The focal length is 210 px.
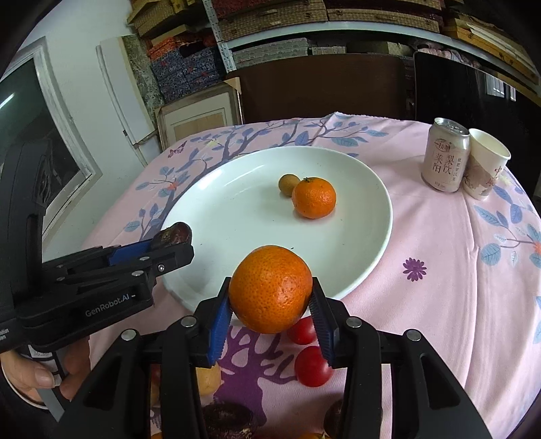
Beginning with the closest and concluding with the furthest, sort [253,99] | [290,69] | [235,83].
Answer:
[290,69] < [235,83] < [253,99]

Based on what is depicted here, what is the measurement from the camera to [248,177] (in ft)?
0.970

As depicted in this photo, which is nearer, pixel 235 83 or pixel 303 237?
pixel 303 237

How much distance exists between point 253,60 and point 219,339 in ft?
3.892

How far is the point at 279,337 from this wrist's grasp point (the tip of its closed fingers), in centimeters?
5.7

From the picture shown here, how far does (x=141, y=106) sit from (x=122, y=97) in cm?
17.5

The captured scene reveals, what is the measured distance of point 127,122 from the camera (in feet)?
3.155

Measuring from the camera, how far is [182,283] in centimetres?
18.2

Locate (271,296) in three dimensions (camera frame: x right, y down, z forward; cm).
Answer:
(0.0, 2.9, 8.9)

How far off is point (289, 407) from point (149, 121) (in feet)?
5.208

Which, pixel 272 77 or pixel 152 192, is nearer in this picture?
pixel 152 192

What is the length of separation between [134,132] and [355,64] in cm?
133.2

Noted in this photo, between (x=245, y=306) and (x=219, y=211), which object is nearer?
(x=245, y=306)

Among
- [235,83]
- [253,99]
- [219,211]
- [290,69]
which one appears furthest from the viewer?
[253,99]

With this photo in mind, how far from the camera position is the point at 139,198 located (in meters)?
0.369

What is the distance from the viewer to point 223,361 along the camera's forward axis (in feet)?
0.484

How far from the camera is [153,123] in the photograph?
1.138m

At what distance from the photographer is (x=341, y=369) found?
0.125 metres

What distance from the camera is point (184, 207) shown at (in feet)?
0.850

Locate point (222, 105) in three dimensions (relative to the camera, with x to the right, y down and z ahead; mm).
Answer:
(-266, -664, 948)

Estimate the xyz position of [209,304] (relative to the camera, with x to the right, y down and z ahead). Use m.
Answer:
(-0.029, 0.034, 0.088)

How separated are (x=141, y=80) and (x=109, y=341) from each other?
5.007 feet

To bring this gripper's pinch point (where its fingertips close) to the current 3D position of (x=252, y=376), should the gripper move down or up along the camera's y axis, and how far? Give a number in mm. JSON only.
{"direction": "down", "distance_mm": 79}

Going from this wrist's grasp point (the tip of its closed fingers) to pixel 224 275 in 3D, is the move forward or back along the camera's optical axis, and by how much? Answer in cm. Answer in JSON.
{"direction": "forward", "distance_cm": 6.8}

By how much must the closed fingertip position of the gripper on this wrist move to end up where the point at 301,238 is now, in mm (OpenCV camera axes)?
(28, -28, 77)

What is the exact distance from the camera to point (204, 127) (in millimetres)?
1055

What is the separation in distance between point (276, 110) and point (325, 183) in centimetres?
92.9
